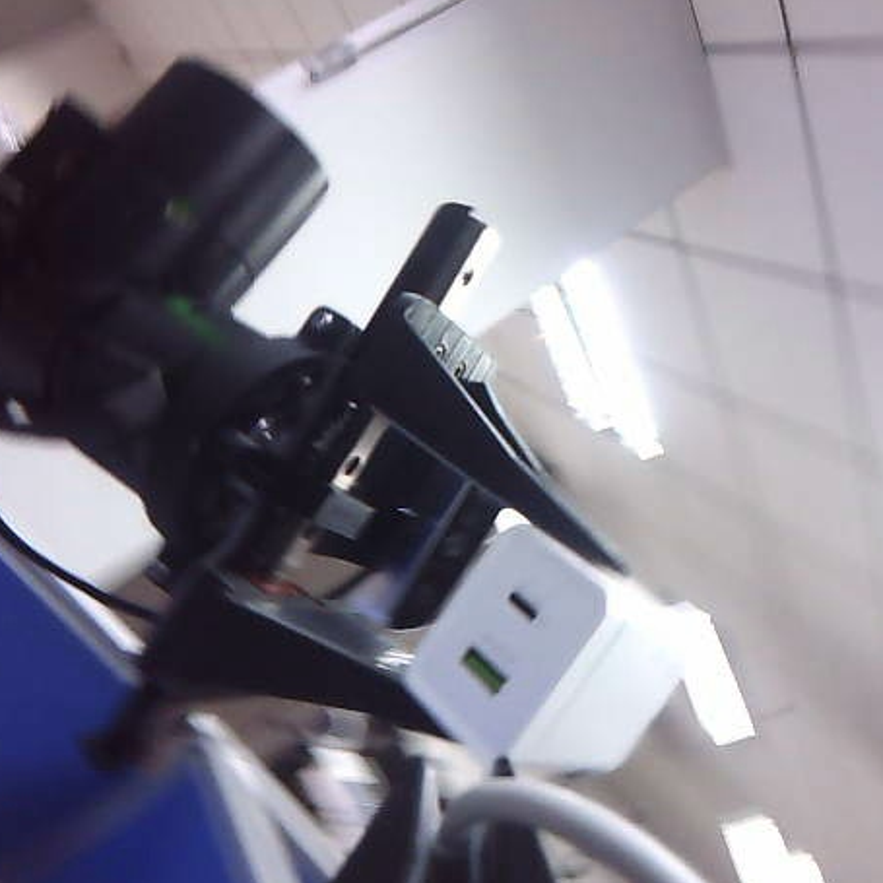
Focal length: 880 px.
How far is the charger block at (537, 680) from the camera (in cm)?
18.4
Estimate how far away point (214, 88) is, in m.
0.271
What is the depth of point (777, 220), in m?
2.058
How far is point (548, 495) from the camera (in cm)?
20.8
